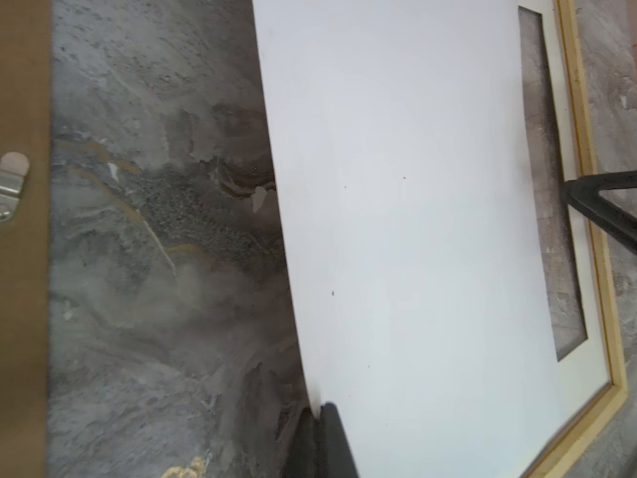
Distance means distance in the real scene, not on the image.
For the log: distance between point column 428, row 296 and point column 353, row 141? 7.8 centimeters
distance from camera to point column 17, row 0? 11.9 centimeters
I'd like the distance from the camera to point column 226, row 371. 15.1 centimeters
